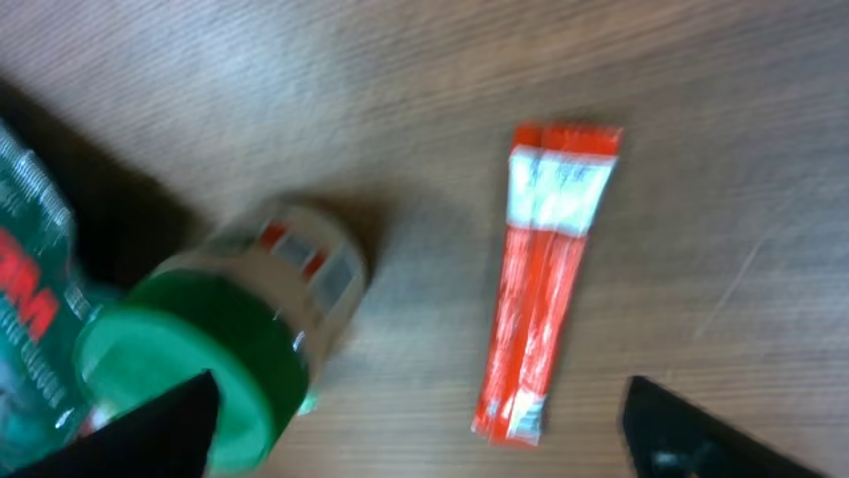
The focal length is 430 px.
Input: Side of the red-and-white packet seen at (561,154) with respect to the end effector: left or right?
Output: Right.
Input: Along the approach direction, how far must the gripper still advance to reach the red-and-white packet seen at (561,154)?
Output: Roughly 6.9 cm.
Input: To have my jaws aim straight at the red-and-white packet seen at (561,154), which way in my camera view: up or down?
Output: Up.
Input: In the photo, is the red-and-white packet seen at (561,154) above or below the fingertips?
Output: Above.
